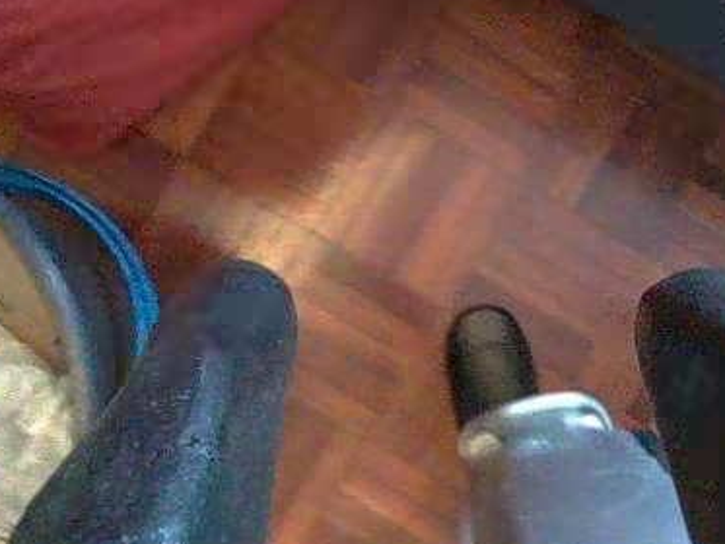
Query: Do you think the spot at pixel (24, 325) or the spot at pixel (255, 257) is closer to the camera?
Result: The spot at pixel (24, 325)
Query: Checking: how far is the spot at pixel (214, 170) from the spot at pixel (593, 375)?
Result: 35.3 centimetres
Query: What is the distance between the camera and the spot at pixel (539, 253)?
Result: 64.2 centimetres
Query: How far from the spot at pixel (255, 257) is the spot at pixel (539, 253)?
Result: 23.2 centimetres
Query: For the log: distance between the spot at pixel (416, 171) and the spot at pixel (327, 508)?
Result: 28.3 centimetres
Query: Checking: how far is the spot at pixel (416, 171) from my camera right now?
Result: 64.6 centimetres
